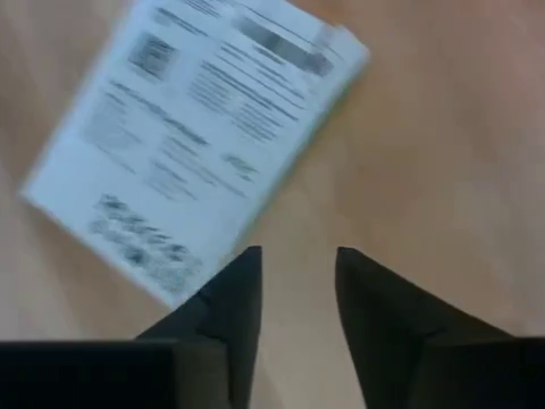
How far away from the viewer does the surface at (367, 334) sit in metres? Format: JSON
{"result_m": 0.081}

How far away from the viewer does the surface at (468, 63) sit in metres? Format: JSON
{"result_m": 0.128}

How far away from the viewer does the surface at (27, 375) sit in metres? Format: JSON
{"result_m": 0.035}

